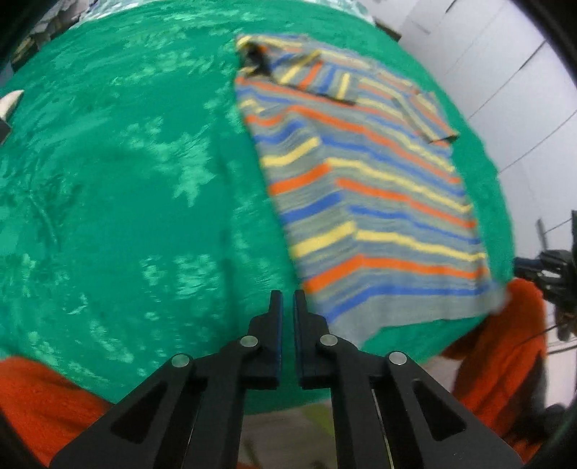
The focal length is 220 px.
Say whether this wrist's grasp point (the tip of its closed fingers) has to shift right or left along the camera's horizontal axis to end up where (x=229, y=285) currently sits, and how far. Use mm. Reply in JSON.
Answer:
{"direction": "left", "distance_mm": 41}

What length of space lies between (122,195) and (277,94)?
208mm

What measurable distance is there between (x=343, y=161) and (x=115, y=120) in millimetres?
263

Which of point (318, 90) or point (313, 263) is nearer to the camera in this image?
point (313, 263)

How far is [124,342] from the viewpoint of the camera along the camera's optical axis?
0.396 feet

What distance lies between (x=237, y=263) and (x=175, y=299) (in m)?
0.055

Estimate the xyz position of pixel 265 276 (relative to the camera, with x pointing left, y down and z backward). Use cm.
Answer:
(1.6, 2.9, -16.5)

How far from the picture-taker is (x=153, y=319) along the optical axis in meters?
0.135

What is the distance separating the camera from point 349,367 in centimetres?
6.2

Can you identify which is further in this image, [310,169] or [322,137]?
[322,137]

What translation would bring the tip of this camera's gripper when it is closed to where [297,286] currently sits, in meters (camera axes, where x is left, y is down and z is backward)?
(-0.009, 0.002, -0.037)

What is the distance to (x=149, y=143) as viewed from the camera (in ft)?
0.571

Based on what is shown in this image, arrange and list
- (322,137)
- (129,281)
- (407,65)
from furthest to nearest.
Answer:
(407,65)
(322,137)
(129,281)

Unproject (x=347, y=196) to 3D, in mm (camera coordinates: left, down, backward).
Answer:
(-58, -40, -202)

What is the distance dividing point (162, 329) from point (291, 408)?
0.117 metres

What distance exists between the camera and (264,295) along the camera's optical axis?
0.161 meters

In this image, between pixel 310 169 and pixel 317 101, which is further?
pixel 317 101

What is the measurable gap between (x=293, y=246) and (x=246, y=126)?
0.134m

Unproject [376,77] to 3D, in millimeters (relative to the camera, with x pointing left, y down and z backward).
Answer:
(-173, -310, -317)

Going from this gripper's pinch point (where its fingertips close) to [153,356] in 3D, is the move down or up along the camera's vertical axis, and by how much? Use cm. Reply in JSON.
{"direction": "down", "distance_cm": 5.2}

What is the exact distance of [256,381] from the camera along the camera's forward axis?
65 mm

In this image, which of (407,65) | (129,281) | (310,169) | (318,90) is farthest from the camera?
(407,65)

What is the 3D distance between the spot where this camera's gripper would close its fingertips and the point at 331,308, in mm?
49

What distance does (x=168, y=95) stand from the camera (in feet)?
0.647

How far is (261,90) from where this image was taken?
22.7cm

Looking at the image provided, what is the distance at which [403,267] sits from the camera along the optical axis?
0.199 meters

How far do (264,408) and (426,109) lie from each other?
53.3 cm
